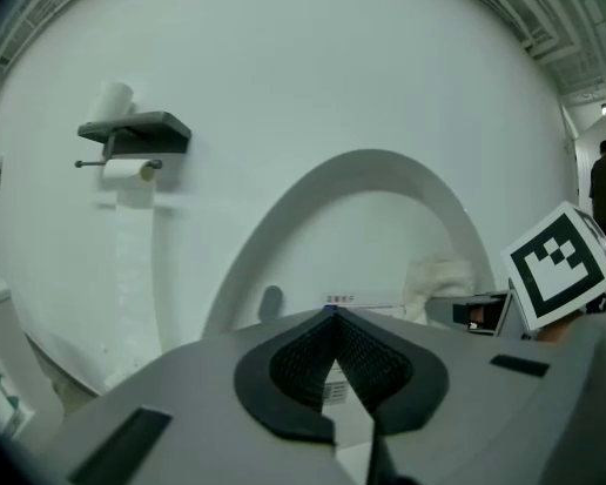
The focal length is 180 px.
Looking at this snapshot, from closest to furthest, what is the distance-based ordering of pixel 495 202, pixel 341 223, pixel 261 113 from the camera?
1. pixel 341 223
2. pixel 261 113
3. pixel 495 202

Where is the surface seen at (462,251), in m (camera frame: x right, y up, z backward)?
(0.244, -0.021, -0.210)

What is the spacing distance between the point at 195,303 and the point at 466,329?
1.488 ft

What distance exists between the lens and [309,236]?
197mm

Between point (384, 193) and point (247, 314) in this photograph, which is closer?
point (247, 314)

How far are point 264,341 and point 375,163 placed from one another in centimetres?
20.8

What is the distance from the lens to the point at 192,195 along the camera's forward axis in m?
0.328

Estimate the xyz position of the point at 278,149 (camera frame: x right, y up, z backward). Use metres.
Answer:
(-0.052, 0.181, -0.323)

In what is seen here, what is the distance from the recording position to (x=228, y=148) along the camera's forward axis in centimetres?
31.8

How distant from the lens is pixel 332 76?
0.982 ft

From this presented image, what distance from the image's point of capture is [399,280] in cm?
20.8

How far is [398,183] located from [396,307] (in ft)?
0.544

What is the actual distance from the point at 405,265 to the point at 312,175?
0.166 m

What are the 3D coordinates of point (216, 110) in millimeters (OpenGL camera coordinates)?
(-192, 268, -304)

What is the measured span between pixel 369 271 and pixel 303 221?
100 millimetres

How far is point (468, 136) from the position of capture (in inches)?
12.93

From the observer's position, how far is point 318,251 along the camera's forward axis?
0.648 feet

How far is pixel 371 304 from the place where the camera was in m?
0.202

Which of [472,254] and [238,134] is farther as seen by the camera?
[238,134]

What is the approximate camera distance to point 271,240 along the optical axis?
0.587 feet

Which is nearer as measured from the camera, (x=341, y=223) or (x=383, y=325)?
(x=383, y=325)

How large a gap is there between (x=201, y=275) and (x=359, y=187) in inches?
13.54

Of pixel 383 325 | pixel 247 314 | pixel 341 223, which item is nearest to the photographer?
pixel 383 325
